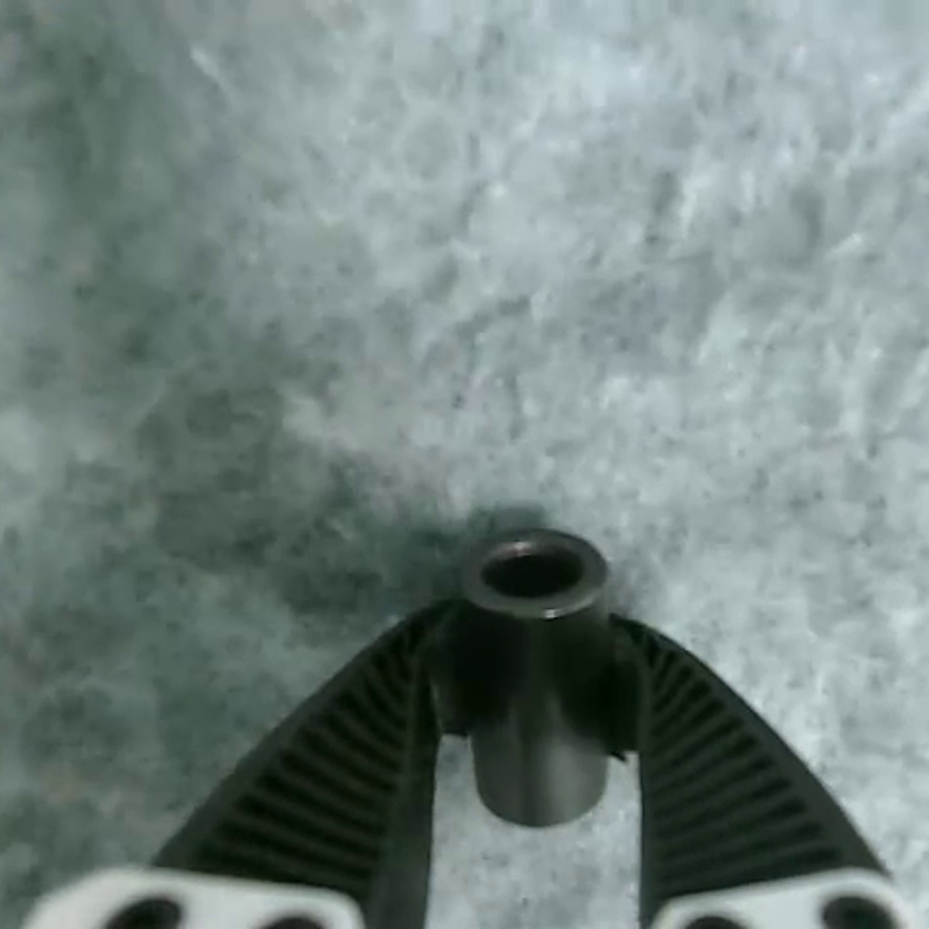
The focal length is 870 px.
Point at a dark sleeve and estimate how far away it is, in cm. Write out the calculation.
Position in the image: (533, 709)
Opposite edges: (492, 546), (576, 816)
Apparent span = √((576 − 492)² + (816 − 546)²) = 283 px
Actual span ≈ 3.8 cm
Depth = focal length × actual span / apparent span = 870 × 3.8 / 283 = 11.7 cm
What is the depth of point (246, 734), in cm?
13.1
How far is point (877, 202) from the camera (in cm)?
11.6
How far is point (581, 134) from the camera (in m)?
0.12
